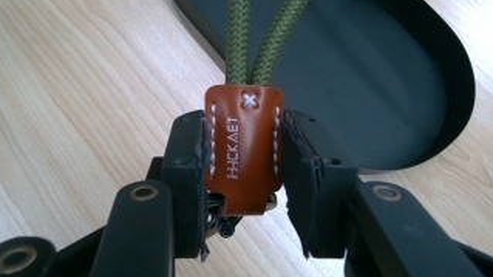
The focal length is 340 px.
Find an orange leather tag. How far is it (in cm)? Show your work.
Location: (244, 107)
Opposite edges: (244, 85), (244, 214)
Apparent size = 214 - 85 = 129 px
Real size ≈ 3.7 cm
Distance = focal length · real size / apparent size = 340 · 3.7 / 129 = 9.8 cm
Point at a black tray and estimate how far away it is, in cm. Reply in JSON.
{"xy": [374, 73], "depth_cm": 28.3}
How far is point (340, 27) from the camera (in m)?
0.297
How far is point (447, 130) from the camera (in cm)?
26.0
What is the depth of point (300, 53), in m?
0.288
